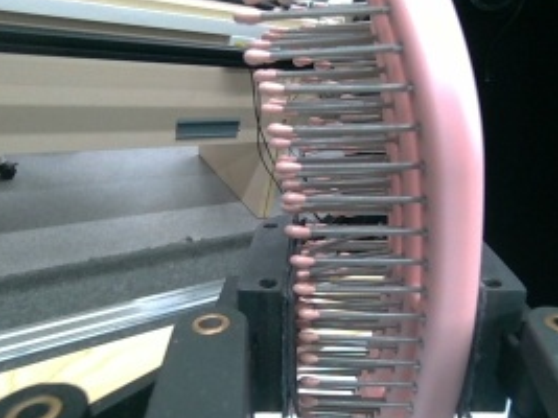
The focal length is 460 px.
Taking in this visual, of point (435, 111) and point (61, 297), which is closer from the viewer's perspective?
point (435, 111)

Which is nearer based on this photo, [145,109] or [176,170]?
[145,109]

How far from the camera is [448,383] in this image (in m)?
0.08

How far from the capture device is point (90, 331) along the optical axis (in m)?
1.19

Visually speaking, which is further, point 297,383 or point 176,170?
point 176,170

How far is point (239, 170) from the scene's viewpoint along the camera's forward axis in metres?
1.86

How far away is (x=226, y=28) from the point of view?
1.23 m

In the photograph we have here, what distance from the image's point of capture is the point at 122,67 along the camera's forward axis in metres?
1.25

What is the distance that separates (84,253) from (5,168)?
0.52m

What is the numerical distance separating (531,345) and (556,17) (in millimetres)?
1273

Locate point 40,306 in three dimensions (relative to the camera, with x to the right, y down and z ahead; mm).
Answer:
(-631, 260, 1242)

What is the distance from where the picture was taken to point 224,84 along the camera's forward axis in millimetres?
1430

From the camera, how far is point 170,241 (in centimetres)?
156.4

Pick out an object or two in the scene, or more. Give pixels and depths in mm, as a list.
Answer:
- hairbrush (433, 235): 71 mm

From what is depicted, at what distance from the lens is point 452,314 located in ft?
0.24

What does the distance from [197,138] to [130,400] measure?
4.786 ft

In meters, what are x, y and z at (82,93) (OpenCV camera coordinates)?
(-0.512, -0.303, 1.240)

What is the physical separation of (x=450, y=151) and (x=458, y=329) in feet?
0.10
